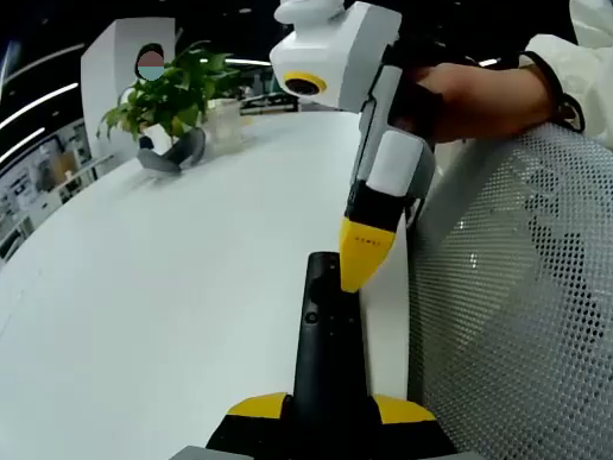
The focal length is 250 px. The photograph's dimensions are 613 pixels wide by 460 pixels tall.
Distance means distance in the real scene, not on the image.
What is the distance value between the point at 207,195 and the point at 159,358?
0.28 meters

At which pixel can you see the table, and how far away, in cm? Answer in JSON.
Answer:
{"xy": [155, 309], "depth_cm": 17.8}

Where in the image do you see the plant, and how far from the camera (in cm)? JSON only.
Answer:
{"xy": [165, 94], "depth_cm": 46.4}

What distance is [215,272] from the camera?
213mm

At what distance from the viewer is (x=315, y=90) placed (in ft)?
0.49

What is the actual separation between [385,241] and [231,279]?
135 mm

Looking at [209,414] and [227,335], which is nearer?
[209,414]

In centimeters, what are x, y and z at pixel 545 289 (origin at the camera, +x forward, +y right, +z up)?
(7.7, 11.4, -2.3)

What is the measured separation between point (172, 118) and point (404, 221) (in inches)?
22.68

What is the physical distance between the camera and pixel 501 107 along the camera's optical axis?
110mm

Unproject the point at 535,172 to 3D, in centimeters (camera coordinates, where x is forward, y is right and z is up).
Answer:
(10.4, 13.7, 4.3)

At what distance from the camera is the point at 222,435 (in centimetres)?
6.1

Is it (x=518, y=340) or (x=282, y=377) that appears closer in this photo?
(x=518, y=340)

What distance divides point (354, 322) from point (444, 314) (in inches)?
2.59

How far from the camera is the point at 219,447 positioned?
0.179 ft

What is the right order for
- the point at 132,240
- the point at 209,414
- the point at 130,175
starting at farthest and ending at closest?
the point at 130,175 > the point at 132,240 > the point at 209,414

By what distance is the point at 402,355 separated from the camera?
0.13 metres

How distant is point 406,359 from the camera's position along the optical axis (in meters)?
0.13

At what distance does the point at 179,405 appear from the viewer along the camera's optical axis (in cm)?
11.0

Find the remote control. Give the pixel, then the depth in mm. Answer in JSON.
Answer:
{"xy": [326, 369], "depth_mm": 108}
